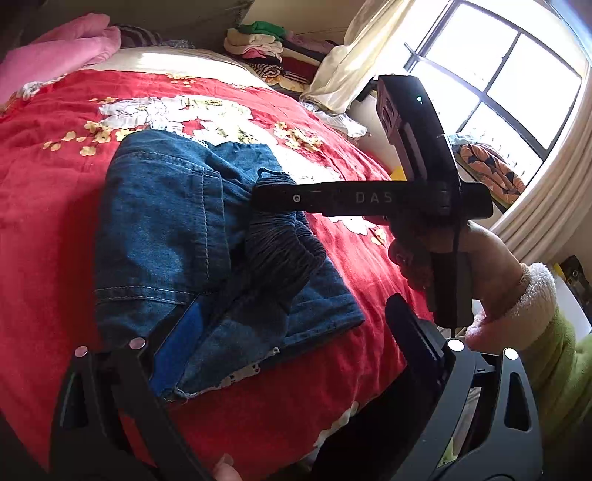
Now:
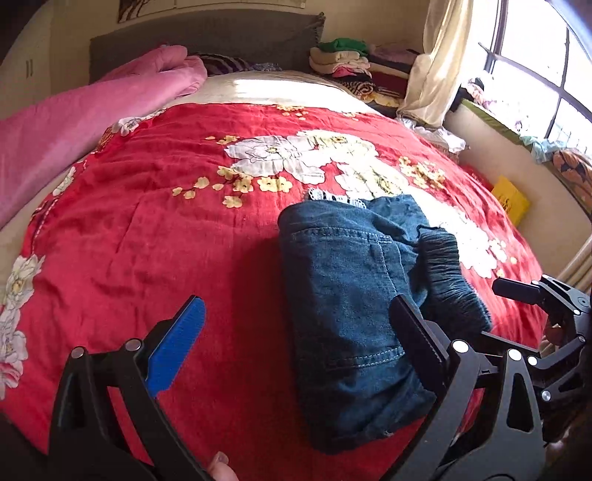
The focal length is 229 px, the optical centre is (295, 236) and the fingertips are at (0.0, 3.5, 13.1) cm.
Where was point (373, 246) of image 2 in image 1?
[195, 177]
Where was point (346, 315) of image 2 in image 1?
[140, 235]
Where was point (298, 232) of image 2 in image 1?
[122, 156]
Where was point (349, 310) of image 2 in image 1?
[145, 232]
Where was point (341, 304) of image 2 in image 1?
[138, 223]
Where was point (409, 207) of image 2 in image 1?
[261, 155]
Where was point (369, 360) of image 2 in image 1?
[159, 295]
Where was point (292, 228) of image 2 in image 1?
[118, 153]
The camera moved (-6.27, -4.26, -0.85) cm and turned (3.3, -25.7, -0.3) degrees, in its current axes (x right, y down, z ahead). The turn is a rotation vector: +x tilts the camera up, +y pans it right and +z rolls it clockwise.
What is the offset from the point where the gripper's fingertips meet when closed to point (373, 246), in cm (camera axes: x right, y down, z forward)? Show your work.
Match in image 1: (195, 177)
Lens distortion: too large to triangulate
Depth ≈ 16.1 cm
Right of the camera ≈ 5.8 cm
Down from the camera ≈ 0.8 cm
Offset = (right, down, depth) - fingertips = (5.8, 0.8, 16.1) - (0.0, 3.5, 13.1) = (5.8, -2.7, 3.0) cm
Is that point where the fingertips would close? no
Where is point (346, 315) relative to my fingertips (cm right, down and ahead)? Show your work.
Match in image 1: (140, 235)
Lens distortion: too large to triangulate
Depth ≈ 12.8 cm
Right of the camera ≈ 3.0 cm
Down from the camera ≈ 4.7 cm
Offset = (right, down, depth) - fingertips = (3.0, 4.7, 12.8) - (0.0, 3.5, 13.1) = (3.0, 1.2, -0.3) cm
Is that point where the fingertips would close? maybe
